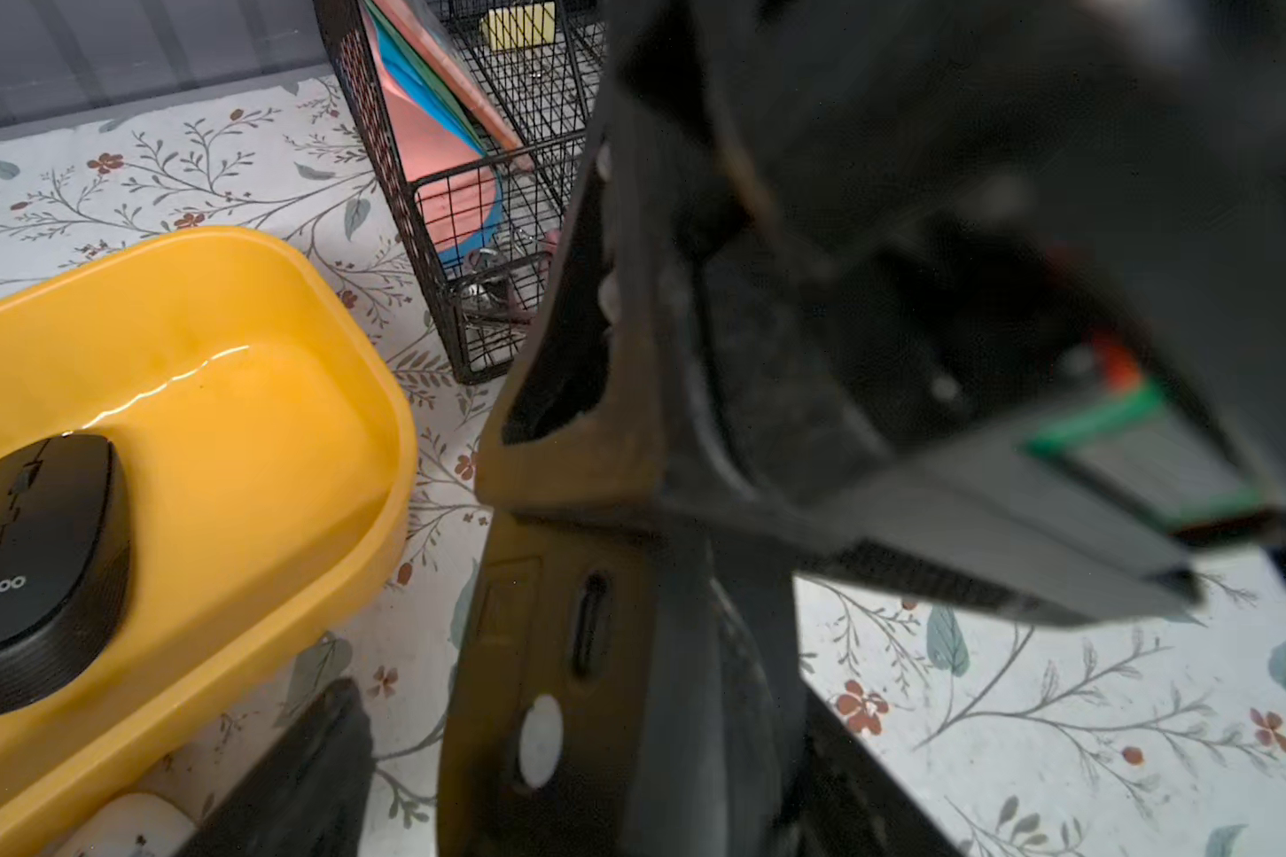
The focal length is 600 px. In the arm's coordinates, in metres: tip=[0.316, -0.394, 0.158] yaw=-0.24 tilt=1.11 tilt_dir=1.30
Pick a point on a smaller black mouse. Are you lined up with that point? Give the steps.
Smaller black mouse: at (27, 572)
Going straight down, the gripper lands at: (527, 779)
Error right in the picture ~ -0.171 m
Error up in the picture ~ 0.051 m
Picture right, in the arm's axes = (cos(yaw), sin(yaw)) = (cos(-0.24), sin(-0.24)) = (0.971, -0.238)
Picture up, in the arm's axes = (-sin(yaw), cos(yaw)) = (0.238, 0.971)
Move = error right * picture right + error up * picture up = -0.171 * (0.971, -0.238) + 0.051 * (0.238, 0.971) = (-0.154, 0.090) m
Goal = tip + move = (0.316, -0.394) + (-0.154, 0.090) = (0.162, -0.304) m
Distance to move = sqrt((-0.154)**2 + 0.090**2) = 0.178 m
Lined up (within 0.02 m)? 0.178 >= 0.02, so no
